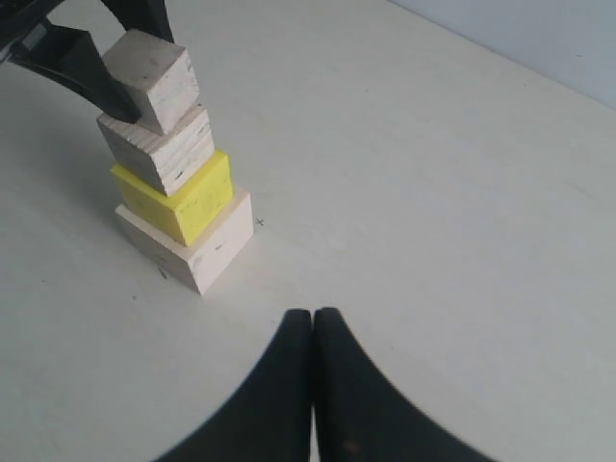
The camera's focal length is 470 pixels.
In terms of distance to the camera, between the surface at x=526, y=58 and the surface at x=245, y=228 the larger belongs to the surface at x=526, y=58.
Looking through the camera, the surface at x=277, y=404 is about 7 cm away.
The surface at x=329, y=329 sits 10 cm from the camera.
Out of the surface at x=155, y=207 and the surface at x=583, y=348, the one further from the camera is the surface at x=583, y=348.
The real-world distance between the surface at x=526, y=58 and the surface at x=277, y=404 is approximately 66 cm.
A string stretched from the surface at x=245, y=228 to the surface at x=155, y=207 would measure 12 cm.
